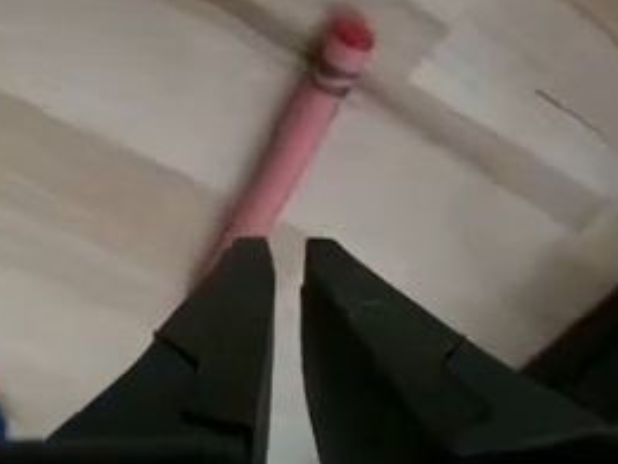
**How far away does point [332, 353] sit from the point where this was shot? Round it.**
9 centimeters.

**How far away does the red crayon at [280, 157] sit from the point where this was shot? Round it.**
16 centimeters.

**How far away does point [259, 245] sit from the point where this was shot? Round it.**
10 centimeters.

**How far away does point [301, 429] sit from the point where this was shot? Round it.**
24 centimeters.

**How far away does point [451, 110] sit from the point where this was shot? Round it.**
17 centimeters.

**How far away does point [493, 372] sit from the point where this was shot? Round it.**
7 centimeters.

